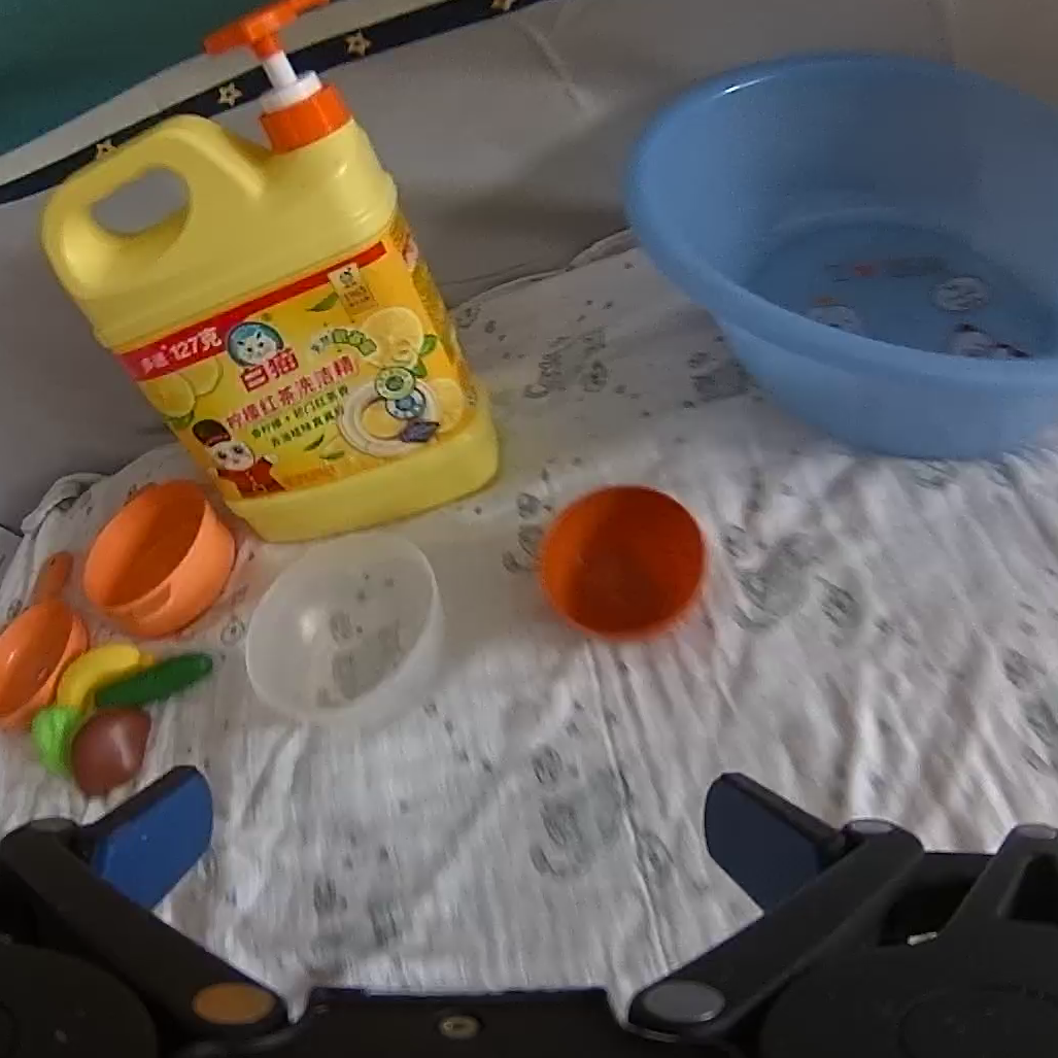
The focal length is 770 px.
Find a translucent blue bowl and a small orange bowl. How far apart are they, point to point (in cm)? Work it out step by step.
Translucent blue bowl: at (916, 250), depth ≈ 35.6 cm
Small orange bowl: at (623, 557), depth ≈ 31.4 cm
Offset across the image ≈ 27.2 cm
Depth offset = 35.6 - 31.4 = 4.2 cm
Distance = √(offset across the image² + depth offset²) = √(27.2² + 4.2²) = 27.5 cm
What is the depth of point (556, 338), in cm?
40.9
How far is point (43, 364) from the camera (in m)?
0.492
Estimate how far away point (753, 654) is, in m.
0.283
